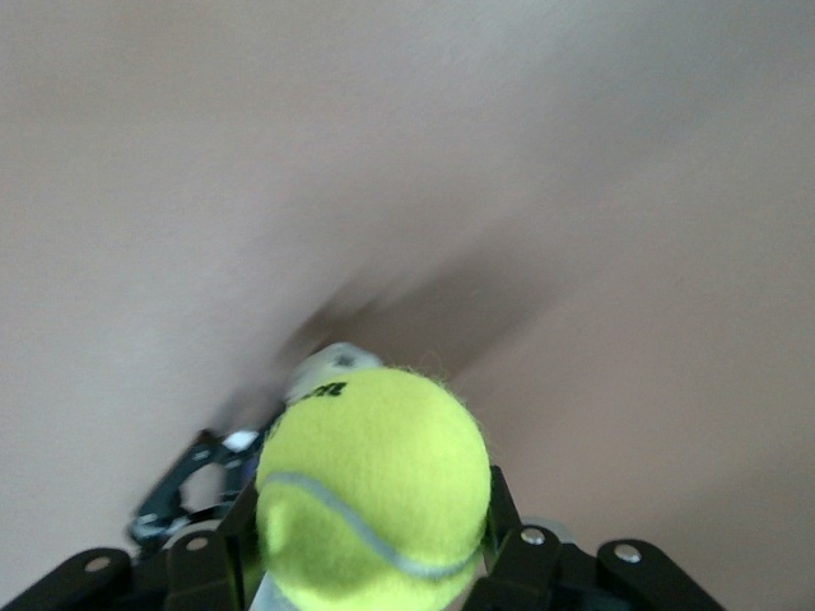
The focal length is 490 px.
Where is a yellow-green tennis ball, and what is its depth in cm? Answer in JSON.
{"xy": [375, 467], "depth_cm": 12.3}
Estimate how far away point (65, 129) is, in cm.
33.6
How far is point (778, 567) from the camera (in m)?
0.469
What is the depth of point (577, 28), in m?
0.308
